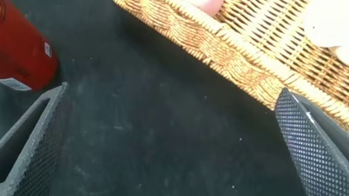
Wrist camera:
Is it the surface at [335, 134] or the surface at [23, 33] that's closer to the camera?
the surface at [335, 134]

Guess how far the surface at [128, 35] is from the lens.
26.8 cm

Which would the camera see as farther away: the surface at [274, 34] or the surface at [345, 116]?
the surface at [274, 34]

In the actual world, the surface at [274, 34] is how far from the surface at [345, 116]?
11.0 cm

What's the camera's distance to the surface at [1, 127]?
24.6 cm

